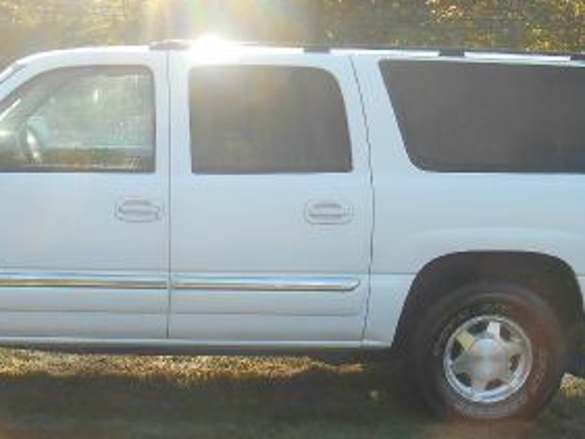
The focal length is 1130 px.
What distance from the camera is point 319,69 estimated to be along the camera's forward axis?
19.9 ft

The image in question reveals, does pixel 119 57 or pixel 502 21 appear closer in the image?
pixel 119 57

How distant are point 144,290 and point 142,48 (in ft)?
4.20

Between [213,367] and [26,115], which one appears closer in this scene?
[26,115]

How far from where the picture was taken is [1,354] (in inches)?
286

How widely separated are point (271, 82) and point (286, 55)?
0.57 ft

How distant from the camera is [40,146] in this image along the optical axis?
235 inches

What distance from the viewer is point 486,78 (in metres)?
6.16

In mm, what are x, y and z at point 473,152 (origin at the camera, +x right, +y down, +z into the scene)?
(948, -348, 6052)

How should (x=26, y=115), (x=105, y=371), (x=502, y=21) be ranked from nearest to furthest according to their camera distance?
(x=26, y=115), (x=105, y=371), (x=502, y=21)

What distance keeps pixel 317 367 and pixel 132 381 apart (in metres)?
1.31

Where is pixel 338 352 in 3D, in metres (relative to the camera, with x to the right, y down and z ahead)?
(0.24, 0.71, 6.00)

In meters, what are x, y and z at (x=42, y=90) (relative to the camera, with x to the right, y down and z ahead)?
(-1.33, -0.69, 5.95)

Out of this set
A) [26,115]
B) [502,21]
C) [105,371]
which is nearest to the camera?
[26,115]

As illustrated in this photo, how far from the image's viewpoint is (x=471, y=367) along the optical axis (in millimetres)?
6125

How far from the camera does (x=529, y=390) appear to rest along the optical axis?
20.1ft

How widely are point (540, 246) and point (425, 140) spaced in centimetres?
81

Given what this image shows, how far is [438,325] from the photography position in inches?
237

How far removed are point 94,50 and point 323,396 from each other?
7.93 feet

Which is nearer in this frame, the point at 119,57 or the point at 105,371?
the point at 119,57

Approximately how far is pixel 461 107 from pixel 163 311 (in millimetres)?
1912

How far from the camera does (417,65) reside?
242 inches

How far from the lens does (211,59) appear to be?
5992 mm
